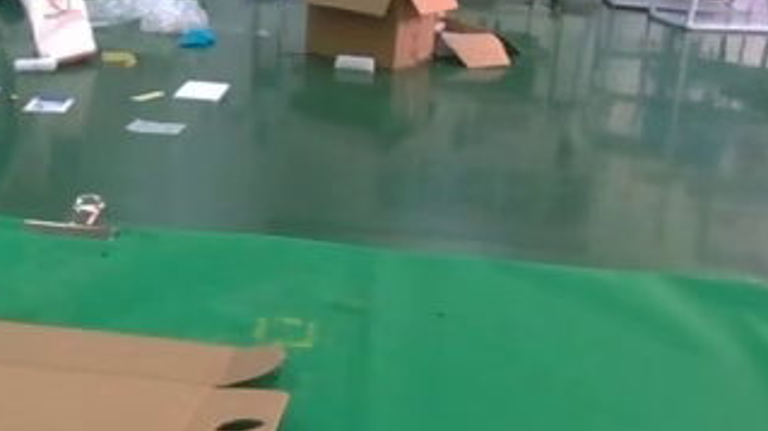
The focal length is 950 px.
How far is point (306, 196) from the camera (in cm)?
288.2
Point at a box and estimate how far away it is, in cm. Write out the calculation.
Pixel: (374, 18)
Endpoints: (308, 15), (436, 26)
Span in pixels = sqrt((436 - 308)^2 + (26 - 15)^2) = 128 px
True span ≈ 56.5 cm
Depth = focal length * true span / span in pixels = 950 * 56.5 / 128 = 419.3 cm
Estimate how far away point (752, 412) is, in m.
0.568
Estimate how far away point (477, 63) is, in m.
4.170
